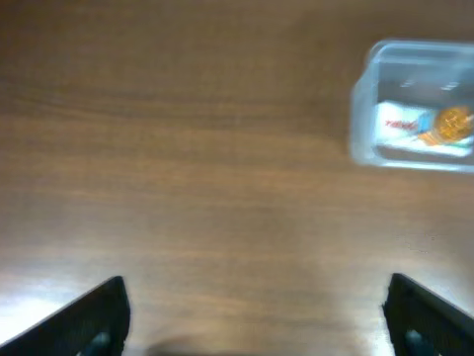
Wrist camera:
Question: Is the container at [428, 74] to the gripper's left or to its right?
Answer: right

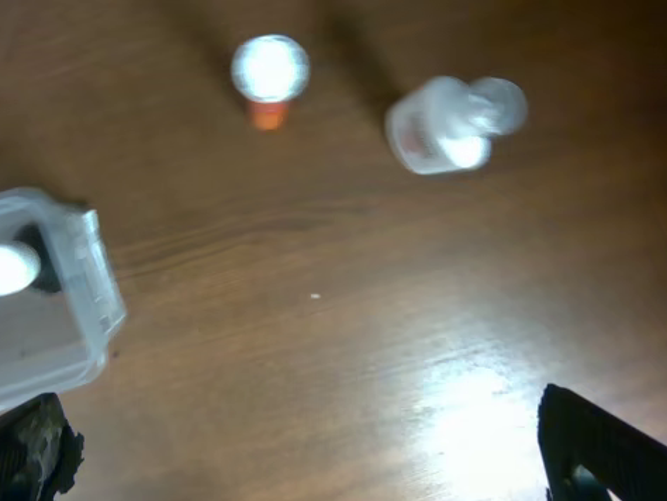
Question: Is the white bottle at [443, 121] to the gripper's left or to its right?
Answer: right

